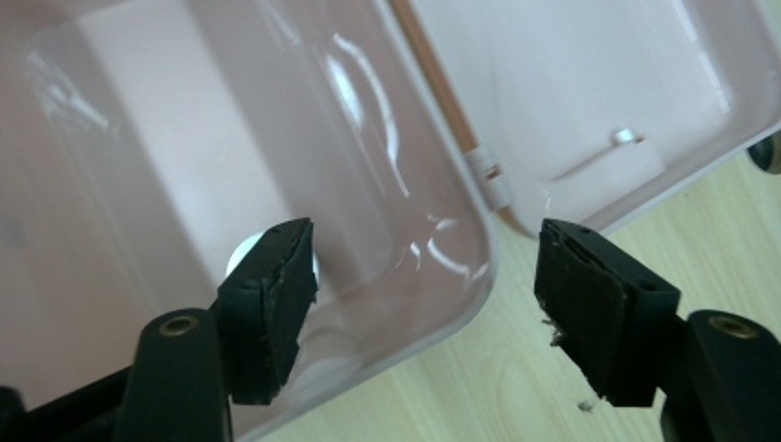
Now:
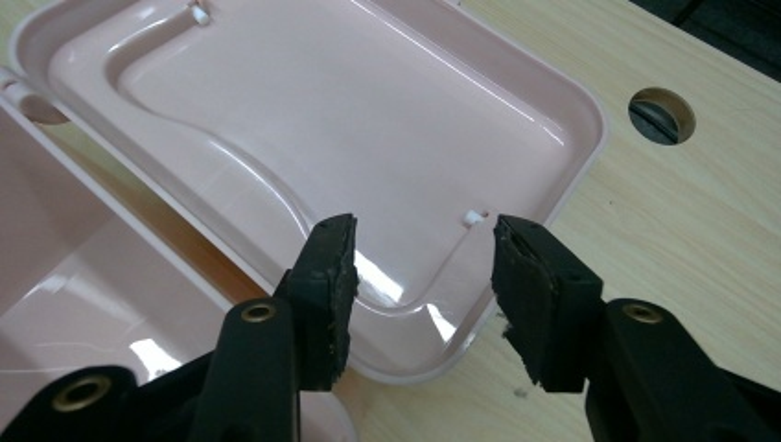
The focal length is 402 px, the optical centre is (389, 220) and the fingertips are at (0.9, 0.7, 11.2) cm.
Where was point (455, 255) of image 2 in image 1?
[600, 160]
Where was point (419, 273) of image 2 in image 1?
[558, 160]
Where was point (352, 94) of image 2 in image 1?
out of view
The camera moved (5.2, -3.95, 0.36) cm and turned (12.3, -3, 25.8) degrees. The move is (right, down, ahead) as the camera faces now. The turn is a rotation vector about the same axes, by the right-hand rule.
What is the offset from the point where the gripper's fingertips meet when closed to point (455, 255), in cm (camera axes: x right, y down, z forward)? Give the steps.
Same point in image 1: (600, 160)
Lens distortion: small
Without the rotation = (600, 160) rotated by (-12.3, 3, -25.8) degrees = (591, 154)
Shift in x = 591 − 455 = 136 px
Pixels from centre = 591 − 389 = 202 px
Depth = (focal length × move right − pixels from centre × move ahead) / shift = (402 × 5.2 − 202 × 0.36) / 136 = (2090.4 − 72.72) / 136 = 2017.68 / 136 = 14.8 cm
Right of the camera = (x − centre x) × depth / focal length = (455 − 389) × 14.8 / 402 = 2.4 cm
Down from the camera = (y − centre y) × depth / focal length = (255 − 220) × 14.8 / 402 = 1.3 cm
From the fingertips = (right, down, depth) − fingertips = (2.4, 1.3, 14.8) − (0.9, 0.7, 11.2) = (1.5, 0.6, 3.6) cm
Between the fingers? no
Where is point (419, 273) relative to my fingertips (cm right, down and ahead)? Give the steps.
Same point in image 1: (558, 160)
Lens distortion: small
Without the rotation = (558, 160) rotated by (-12.3, 3, -25.8) degrees = (553, 172)
Shift in x = 553 − 419 = 134 px
Pixels from centre = 553 − 389 = 164 px
Depth = (focal length × move right − pixels from centre × move ahead) / shift = (402 × 5.2 − 164 × 0.36) / 134 = (2090.4 − 59.04) / 134 = 2031.36 / 134 = 15.2 cm
Right of the camera = (x − centre x) × depth / focal length = (419 − 389) × 15.2 / 402 = 1.1 cm
Down from the camera = (y − centre y) × depth / focal length = (273 − 220) × 15.2 / 402 = 2.0 cm
From the fingertips = (right, down, depth) − fingertips = (1.1, 2.0, 15.2) − (0.9, 0.7, 11.2) = (0.2, 1.3, 4.0) cm
Between the fingers? no
